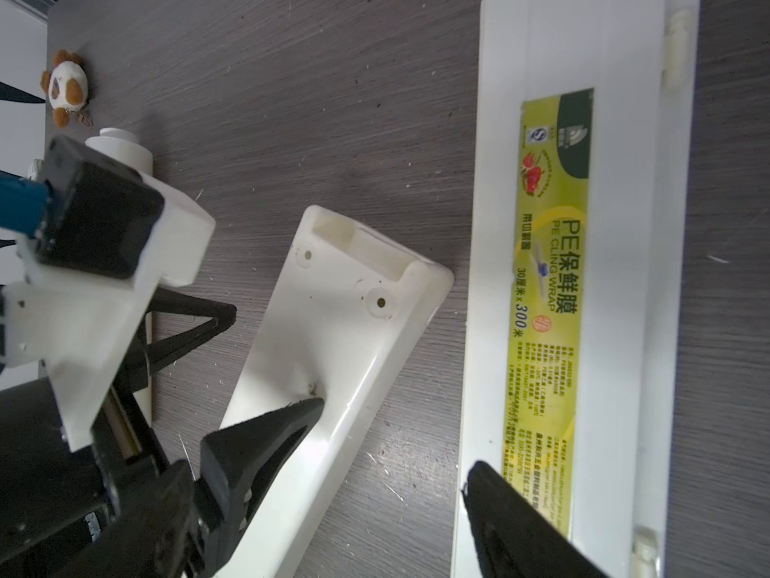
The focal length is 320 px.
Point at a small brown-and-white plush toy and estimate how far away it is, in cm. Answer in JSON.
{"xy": [63, 83], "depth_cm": 46.4}
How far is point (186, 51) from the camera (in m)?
0.38
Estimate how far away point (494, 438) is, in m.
0.17
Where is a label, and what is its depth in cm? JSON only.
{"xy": [551, 223], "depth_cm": 15.5}
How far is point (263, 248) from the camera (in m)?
0.31
